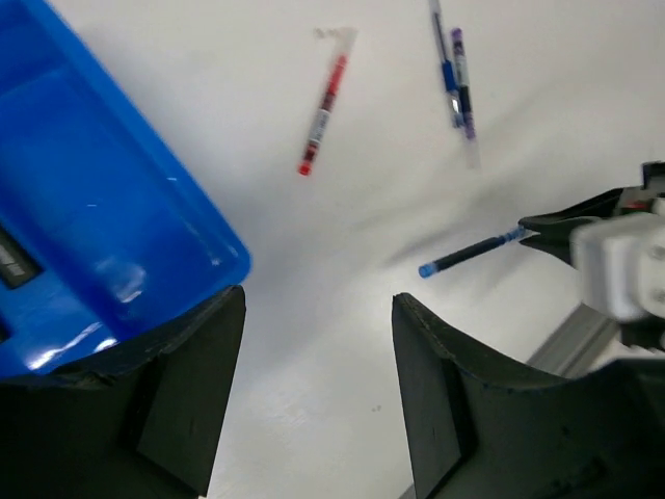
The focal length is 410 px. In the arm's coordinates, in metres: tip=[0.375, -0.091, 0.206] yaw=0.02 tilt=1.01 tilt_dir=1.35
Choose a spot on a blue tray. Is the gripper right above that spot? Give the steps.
Blue tray: at (94, 208)
Going straight down, the gripper lands at: (243, 293)
Offset right in the picture ≈ -0.107 m
Offset up in the picture ≈ 0.059 m
Picture right, in the arm's axes = (cos(yaw), sin(yaw)) = (cos(0.02), sin(0.02)) = (1.000, 0.020)
Picture up, in the arm's axes = (-sin(yaw), cos(yaw)) = (-0.020, 1.000)
Move = offset right × picture right + offset up × picture up = -0.107 × (1.000, 0.020) + 0.059 × (-0.020, 1.000) = (-0.108, 0.057) m
New position = tip + move = (0.375, -0.091) + (-0.108, 0.057) = (0.267, -0.034) m
Distance to move = √((-0.108)² + 0.057²) = 0.122 m
Lined up (within 0.02 m)? 0.122 ≥ 0.02, so no
